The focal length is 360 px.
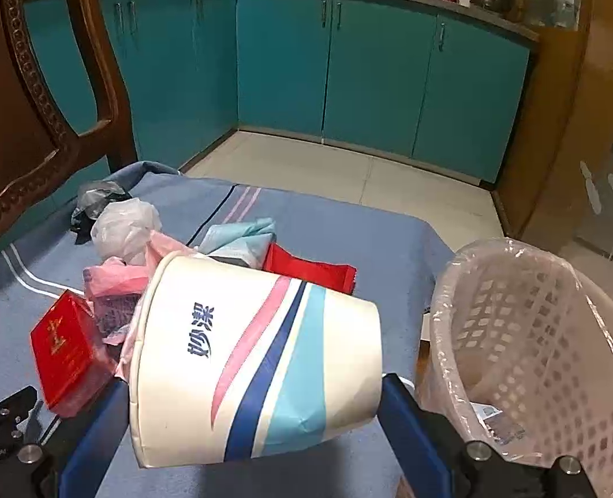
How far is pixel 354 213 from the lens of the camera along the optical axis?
1.364 ft

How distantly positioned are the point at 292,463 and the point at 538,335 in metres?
0.314

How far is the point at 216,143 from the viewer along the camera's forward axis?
1.513 meters

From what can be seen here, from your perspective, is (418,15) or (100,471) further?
(418,15)

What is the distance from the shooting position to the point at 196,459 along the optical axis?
97 millimetres

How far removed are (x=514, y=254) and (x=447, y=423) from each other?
0.930 ft

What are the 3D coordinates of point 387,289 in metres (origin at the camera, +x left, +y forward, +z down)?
(-0.075, 0.323, 0.037)

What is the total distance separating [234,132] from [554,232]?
143.9 cm

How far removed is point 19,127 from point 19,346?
0.736ft

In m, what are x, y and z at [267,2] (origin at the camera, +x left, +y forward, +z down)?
(0.122, 1.254, -1.065)

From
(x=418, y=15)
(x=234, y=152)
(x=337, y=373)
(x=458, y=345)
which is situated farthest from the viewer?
(x=234, y=152)

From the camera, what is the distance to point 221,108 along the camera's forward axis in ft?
4.773

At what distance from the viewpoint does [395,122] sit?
1.467 m

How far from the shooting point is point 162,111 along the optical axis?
106.1cm

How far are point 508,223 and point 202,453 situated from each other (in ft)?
4.826

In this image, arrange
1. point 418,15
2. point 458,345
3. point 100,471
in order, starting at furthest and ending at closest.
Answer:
point 418,15 → point 458,345 → point 100,471

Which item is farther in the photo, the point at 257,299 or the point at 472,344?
the point at 472,344

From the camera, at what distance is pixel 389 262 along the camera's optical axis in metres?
0.354

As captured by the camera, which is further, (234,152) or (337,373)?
(234,152)

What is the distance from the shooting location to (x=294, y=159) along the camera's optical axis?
4.883ft

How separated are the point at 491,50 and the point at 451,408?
1.486 metres

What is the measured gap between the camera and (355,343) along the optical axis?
11.9 cm

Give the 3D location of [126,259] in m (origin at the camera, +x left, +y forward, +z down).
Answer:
(0.154, 0.278, 0.007)
